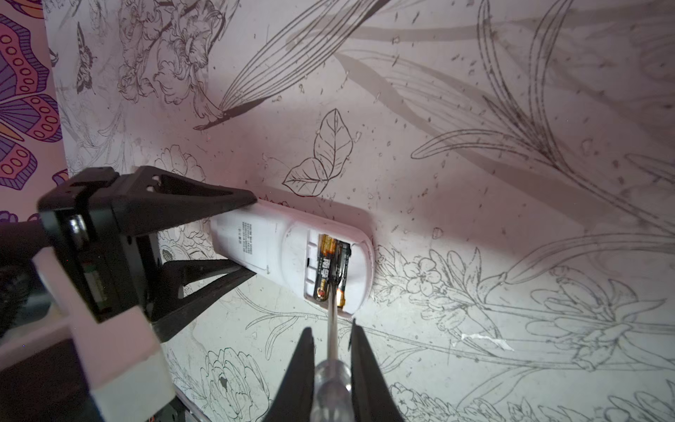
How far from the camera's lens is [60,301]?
98 mm

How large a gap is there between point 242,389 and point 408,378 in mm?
192

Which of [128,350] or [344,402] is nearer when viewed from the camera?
[344,402]

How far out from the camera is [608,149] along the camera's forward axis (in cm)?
9.6

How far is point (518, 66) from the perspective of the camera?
10.6 centimetres

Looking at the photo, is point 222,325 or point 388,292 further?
point 222,325

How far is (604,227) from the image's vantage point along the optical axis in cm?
10.0

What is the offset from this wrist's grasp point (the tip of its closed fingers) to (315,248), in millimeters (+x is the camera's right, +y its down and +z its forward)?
(-10, -24, 61)

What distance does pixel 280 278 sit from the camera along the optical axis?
0.175 m

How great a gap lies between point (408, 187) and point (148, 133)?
29.6cm

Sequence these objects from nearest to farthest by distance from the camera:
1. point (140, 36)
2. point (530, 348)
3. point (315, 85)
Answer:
point (530, 348) < point (315, 85) < point (140, 36)

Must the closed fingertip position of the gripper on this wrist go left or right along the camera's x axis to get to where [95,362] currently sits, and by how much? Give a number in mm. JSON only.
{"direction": "left", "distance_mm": 79}

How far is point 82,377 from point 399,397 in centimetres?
16.6

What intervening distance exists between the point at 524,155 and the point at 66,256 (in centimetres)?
22.9

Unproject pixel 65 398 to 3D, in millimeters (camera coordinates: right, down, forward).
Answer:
(-80, 55, 72)

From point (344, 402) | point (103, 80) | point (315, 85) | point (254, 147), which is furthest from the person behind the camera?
point (103, 80)

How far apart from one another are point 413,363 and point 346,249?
8.1 cm

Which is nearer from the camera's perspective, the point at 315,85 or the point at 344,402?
the point at 344,402

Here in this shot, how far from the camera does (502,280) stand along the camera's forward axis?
12.1cm

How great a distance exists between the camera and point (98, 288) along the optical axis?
0.131 meters

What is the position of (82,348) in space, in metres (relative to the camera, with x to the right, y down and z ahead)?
(-0.088, 0.047, 0.084)

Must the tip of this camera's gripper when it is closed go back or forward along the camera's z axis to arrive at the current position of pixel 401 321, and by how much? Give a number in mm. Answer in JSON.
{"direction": "forward", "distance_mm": 57}

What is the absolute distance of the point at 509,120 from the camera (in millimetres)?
110

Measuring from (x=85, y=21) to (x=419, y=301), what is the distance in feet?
1.622

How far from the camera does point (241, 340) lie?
24.1 centimetres

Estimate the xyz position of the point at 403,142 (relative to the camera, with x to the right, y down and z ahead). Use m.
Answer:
(0.041, -0.033, 0.135)

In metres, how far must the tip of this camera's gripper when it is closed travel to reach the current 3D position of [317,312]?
0.095
